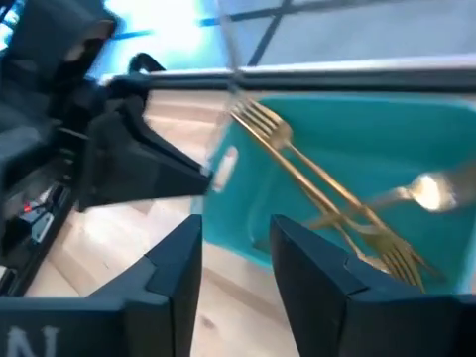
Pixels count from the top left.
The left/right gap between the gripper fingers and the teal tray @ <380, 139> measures thirteen centimetres to the right.
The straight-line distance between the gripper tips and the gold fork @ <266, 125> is twenty-one centimetres.
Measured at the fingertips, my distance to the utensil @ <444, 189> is sixteen centimetres.
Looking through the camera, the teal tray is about twenty-seven centimetres away.
